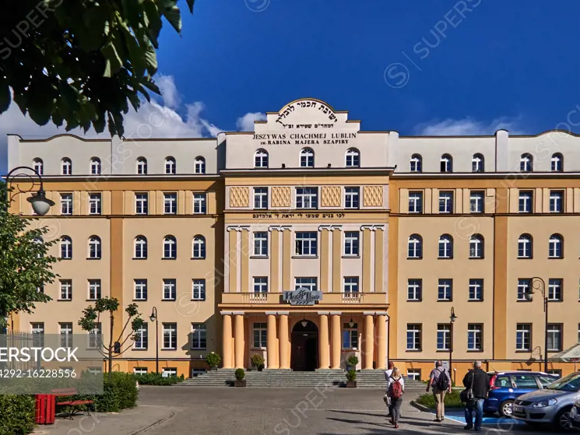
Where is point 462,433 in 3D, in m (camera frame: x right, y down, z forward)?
(4.37, 5.47, 15.23)

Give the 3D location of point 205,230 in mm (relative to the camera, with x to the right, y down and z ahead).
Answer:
(-5838, 914, 42157)

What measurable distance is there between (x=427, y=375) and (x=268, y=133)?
19306 millimetres

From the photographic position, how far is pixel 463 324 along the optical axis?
39.8 m

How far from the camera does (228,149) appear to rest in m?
41.7

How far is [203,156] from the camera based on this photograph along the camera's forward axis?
142 ft

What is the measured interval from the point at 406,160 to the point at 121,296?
2169 centimetres

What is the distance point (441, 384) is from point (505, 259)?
24.5m

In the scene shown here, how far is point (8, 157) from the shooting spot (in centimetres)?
4442

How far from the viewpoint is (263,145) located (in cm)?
4149

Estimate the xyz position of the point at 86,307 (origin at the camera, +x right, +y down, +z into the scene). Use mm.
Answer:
(-13821, 6154, 41961)

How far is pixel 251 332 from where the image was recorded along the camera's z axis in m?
40.8

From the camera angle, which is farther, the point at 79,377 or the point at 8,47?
the point at 79,377

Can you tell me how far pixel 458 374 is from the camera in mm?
39136

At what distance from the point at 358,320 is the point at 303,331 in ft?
13.6

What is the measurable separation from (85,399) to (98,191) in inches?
1088

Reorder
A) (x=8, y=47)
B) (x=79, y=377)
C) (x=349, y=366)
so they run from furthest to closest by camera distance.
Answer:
(x=349, y=366) → (x=79, y=377) → (x=8, y=47)

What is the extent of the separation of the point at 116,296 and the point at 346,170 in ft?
58.5

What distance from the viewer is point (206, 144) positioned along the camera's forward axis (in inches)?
1705

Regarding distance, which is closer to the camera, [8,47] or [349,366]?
[8,47]

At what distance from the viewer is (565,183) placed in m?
39.8

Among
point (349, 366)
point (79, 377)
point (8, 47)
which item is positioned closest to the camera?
point (8, 47)

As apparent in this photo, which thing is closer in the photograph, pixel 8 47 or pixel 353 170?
pixel 8 47
